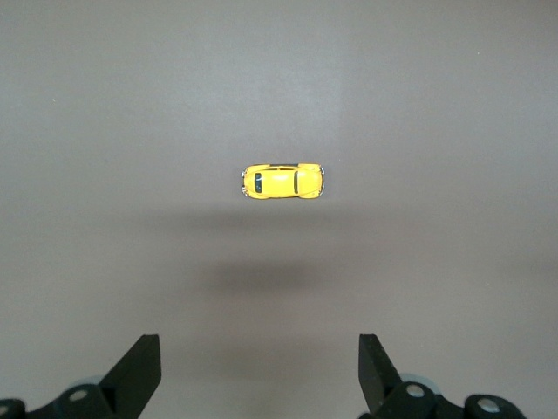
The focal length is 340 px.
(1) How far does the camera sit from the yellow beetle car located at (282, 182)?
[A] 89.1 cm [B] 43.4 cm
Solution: [B]
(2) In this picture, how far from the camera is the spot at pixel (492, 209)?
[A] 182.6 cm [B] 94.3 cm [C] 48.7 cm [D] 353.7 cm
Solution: [C]
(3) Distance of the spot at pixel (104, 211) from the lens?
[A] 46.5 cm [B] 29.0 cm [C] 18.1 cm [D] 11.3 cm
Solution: [A]
